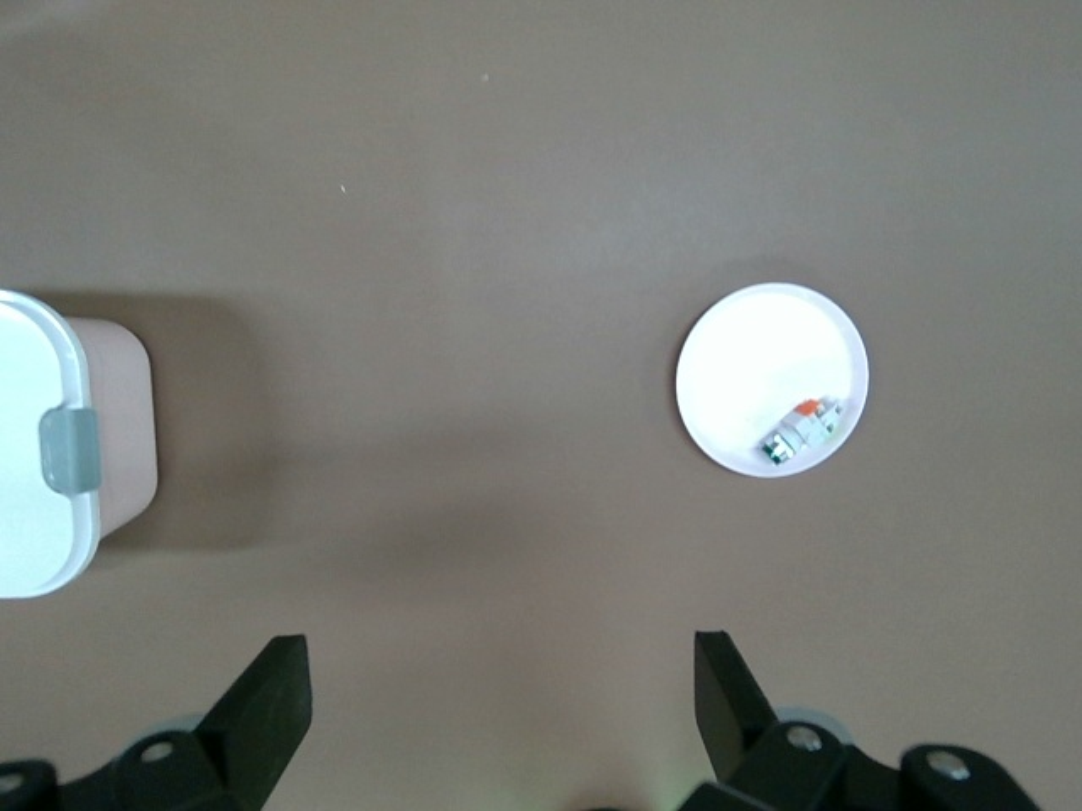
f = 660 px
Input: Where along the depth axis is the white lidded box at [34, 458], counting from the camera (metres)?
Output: About 0.491m.
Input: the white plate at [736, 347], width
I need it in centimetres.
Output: Maybe 18.7cm.
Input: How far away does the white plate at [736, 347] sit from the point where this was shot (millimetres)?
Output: 629mm or so.
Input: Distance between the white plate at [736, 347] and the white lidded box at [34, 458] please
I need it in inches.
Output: ~23.4in
